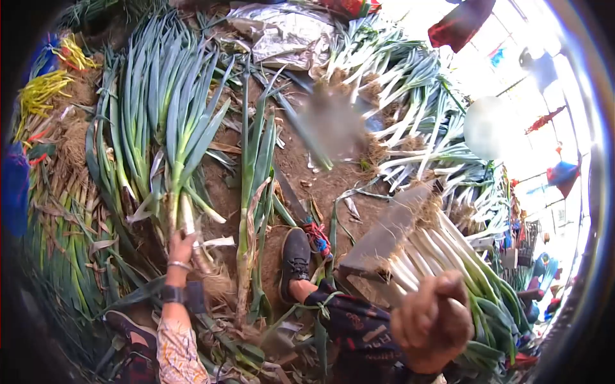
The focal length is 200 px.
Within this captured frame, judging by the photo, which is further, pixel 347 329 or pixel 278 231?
pixel 278 231

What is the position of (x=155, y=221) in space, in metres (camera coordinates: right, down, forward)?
(-0.445, 0.105, 0.465)

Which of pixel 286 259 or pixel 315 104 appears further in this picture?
pixel 315 104

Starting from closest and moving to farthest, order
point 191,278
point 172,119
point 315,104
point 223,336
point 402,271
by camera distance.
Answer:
point 402,271, point 191,278, point 223,336, point 172,119, point 315,104

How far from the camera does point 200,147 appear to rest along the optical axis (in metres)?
0.51

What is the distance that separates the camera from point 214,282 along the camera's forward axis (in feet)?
1.26

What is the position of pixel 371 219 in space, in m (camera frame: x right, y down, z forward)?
(0.268, 0.125, 0.735)

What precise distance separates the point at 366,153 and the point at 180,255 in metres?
0.73

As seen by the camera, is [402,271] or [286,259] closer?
[402,271]

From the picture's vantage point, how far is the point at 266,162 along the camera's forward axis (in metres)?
0.63

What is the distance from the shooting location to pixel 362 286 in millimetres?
647

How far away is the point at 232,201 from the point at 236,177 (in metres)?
0.08

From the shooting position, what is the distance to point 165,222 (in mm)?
434

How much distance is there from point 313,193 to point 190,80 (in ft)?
2.11

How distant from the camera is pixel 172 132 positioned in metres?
0.49

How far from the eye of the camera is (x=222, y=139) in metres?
0.65

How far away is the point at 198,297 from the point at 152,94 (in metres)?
0.68

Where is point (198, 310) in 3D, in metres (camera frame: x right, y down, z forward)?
(-0.209, 0.247, 0.297)

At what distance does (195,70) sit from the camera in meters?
0.62

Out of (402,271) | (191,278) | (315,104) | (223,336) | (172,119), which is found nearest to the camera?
(402,271)

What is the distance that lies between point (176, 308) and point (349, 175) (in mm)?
697

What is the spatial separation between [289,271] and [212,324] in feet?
1.01

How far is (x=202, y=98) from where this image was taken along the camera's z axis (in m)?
0.58
